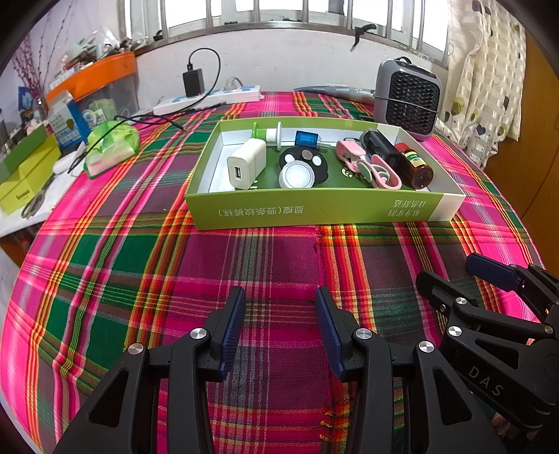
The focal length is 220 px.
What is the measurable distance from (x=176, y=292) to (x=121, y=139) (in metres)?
0.26

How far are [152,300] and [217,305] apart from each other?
0.153 feet

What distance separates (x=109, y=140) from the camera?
8.64 inches

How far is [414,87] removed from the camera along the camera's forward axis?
0.708ft

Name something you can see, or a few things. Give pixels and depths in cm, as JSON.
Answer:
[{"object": "power strip", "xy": [209, 99], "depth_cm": 37.5}, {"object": "brown bottle", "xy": [417, 166], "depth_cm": 17.5}, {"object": "black cylinder", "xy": [380, 147], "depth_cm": 20.3}, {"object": "pink clip", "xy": [349, 149], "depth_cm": 19.3}, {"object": "green plastic bag", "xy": [111, 147], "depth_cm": 21.7}, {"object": "grey fan heater", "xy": [407, 94], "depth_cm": 23.0}]

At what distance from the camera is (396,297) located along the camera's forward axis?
0.402 ft

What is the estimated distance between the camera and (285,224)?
157 millimetres

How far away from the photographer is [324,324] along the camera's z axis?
0.10 m

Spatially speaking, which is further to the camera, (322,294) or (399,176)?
(399,176)

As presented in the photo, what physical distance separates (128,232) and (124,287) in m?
0.06

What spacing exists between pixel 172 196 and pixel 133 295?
10.3cm

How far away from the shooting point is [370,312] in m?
0.12

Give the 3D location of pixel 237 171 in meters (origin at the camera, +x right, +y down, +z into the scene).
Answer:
(-0.035, -0.056, 0.175)

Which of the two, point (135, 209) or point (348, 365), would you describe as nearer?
point (348, 365)

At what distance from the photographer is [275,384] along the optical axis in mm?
93

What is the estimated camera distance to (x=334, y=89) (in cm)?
41.4

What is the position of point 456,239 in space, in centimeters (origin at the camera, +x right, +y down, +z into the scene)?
(16.7, 0.2, 15.2)

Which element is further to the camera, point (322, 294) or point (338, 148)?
point (338, 148)
